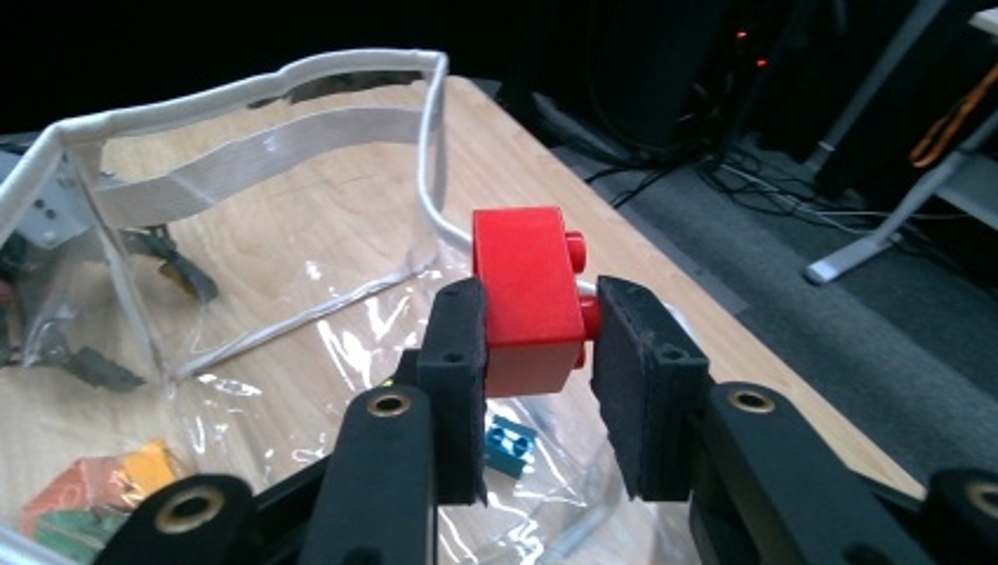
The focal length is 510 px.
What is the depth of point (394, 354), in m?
0.383
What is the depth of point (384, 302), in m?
0.412
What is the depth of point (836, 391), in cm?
128.1
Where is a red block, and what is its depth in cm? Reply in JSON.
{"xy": [542, 321], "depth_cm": 10.1}
